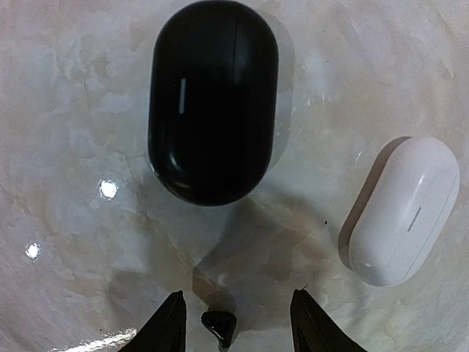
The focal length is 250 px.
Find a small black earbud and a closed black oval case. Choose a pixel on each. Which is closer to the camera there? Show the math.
Small black earbud: pixel (219, 323), depth ≈ 10.1 cm
Closed black oval case: pixel (212, 99), depth ≈ 6.6 cm
Depths: 6.6 < 10.1
Answer: closed black oval case
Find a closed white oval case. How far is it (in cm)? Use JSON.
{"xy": [402, 213], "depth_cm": 7.9}
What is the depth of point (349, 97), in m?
0.089
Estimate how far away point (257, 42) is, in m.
0.064
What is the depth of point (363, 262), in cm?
8.8
